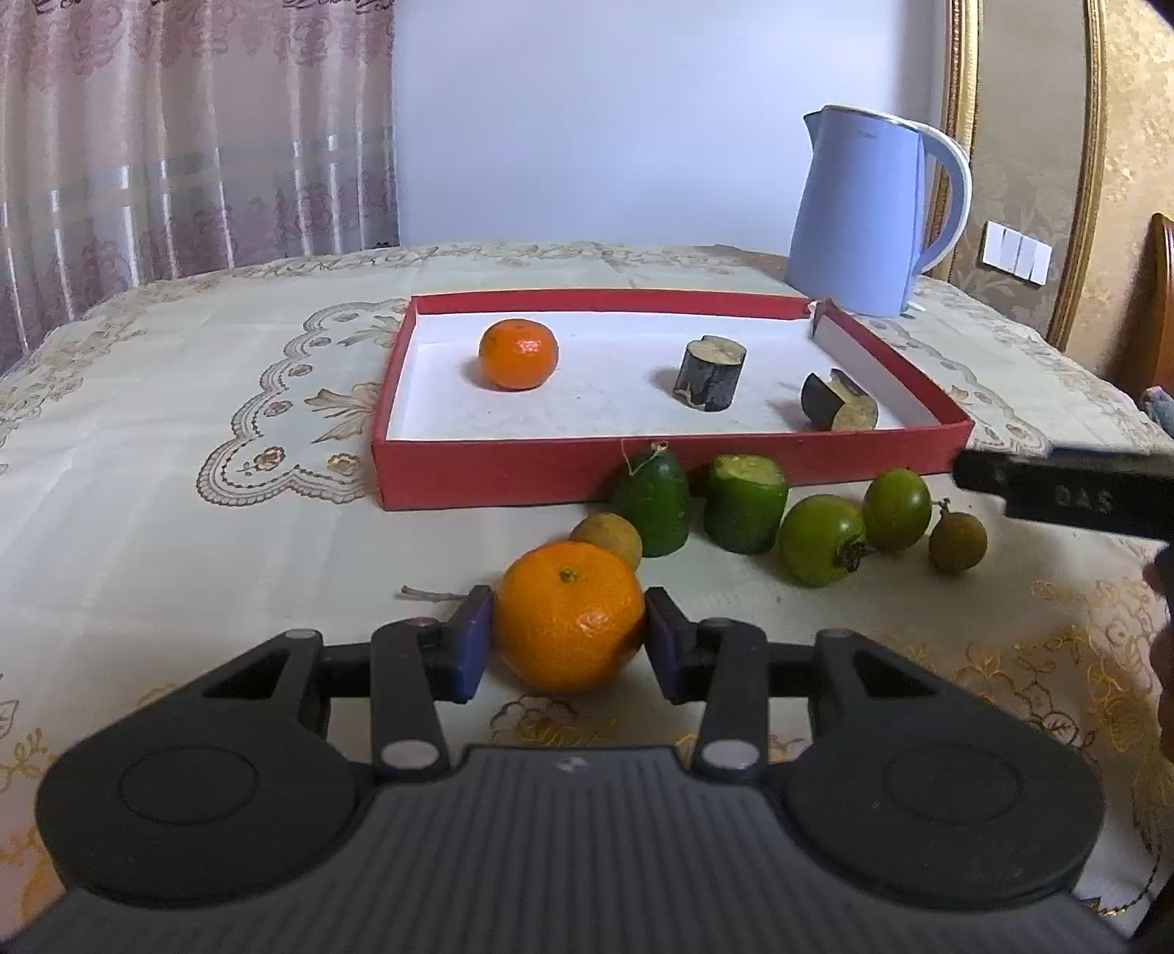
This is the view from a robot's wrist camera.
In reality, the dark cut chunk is 3 centimeters wide.
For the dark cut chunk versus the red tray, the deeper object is the dark cut chunk.
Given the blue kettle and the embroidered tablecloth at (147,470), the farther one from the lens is the blue kettle.
